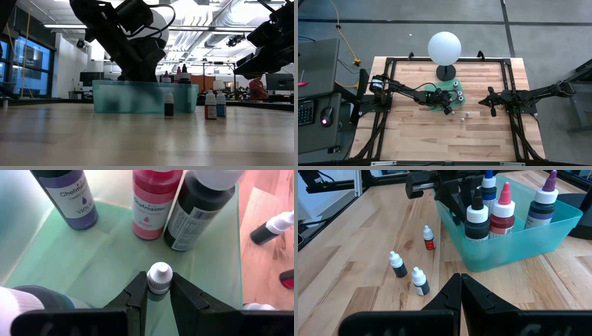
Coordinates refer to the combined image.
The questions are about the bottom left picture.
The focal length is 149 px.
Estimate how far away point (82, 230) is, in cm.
16.4
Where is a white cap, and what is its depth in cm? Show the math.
Position in the image: (159, 285)
Edge pixels: (147, 278), (171, 278)
Span in the image = 171 - 147 = 24 px
Real span ≈ 1.5 cm
Distance from the camera = focal length * real span / span in the image = 149 * 1.5 / 24 = 9.3 cm
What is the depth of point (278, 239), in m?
0.19
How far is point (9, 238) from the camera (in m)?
0.15
